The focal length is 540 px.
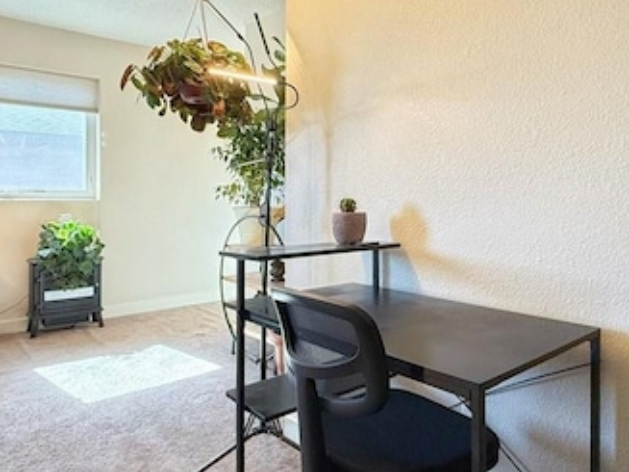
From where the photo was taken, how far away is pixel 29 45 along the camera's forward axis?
16.0ft

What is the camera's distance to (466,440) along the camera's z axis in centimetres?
124

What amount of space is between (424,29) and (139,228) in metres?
4.29

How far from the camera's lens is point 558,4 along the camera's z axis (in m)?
1.39

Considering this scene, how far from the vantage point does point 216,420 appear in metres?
2.88

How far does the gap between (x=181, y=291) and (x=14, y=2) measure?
111 inches

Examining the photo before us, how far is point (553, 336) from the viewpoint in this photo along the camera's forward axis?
4.10 feet

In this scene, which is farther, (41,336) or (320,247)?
(41,336)

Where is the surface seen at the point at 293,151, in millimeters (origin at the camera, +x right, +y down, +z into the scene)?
(-73, -374, 2445)

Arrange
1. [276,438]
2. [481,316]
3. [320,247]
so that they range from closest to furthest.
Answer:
[481,316] → [320,247] → [276,438]

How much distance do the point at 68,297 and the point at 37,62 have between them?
1975 mm

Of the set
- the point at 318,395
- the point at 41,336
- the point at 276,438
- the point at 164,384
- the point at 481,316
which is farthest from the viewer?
the point at 41,336

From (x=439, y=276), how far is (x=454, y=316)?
284 millimetres

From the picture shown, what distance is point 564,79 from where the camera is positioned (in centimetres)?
138

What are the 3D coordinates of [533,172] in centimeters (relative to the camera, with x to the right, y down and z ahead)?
(63, -18, 146)

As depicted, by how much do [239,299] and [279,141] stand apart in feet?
4.22

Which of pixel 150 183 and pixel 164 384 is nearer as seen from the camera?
pixel 164 384

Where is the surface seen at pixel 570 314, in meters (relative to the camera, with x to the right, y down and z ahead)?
(0.70, 0.22, 1.37)

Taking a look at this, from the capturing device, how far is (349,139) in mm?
2139

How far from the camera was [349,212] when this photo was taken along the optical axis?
1868 mm

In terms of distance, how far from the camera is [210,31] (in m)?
4.42

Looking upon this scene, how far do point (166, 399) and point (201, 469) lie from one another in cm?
93

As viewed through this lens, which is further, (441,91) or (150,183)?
(150,183)
